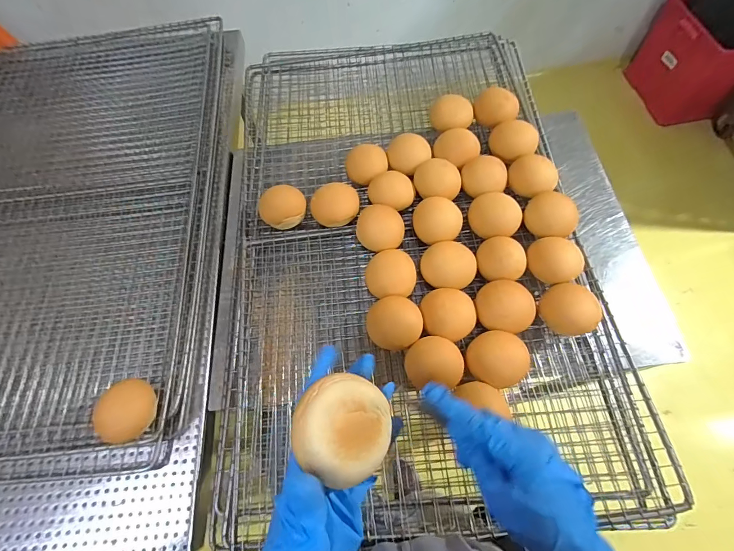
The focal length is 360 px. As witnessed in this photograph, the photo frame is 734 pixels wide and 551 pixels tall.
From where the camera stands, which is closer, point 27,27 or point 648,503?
point 648,503

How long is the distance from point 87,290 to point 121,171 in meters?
0.250

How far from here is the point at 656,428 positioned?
448 mm

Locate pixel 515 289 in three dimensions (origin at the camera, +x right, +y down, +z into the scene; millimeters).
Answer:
(206, 20, 506)

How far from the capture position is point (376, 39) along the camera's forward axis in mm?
1688

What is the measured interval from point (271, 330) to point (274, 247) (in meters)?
0.139

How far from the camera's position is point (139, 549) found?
467 mm

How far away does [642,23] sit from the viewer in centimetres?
175.9

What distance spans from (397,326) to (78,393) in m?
0.480

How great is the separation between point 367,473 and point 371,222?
0.382m

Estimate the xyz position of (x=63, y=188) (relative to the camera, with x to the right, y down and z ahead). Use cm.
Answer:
(-56.8, -16.3, 68.1)

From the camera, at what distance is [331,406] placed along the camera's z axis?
26.4 cm

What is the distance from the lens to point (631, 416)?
18.45 inches

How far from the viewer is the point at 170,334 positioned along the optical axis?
55.5cm

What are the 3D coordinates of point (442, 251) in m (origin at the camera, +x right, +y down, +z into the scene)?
(0.115, -0.037, 0.554)

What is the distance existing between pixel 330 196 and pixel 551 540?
0.501 meters

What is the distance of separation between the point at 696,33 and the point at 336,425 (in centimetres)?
234.8

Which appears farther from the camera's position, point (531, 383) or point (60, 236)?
point (60, 236)

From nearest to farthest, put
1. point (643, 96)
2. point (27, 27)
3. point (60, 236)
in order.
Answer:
point (60, 236) < point (27, 27) < point (643, 96)

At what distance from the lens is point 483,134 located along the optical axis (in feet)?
2.363

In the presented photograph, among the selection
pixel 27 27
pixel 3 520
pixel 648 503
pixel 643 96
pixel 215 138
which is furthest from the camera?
pixel 643 96

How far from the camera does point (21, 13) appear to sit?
5.089 feet

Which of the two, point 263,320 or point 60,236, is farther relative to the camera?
point 60,236
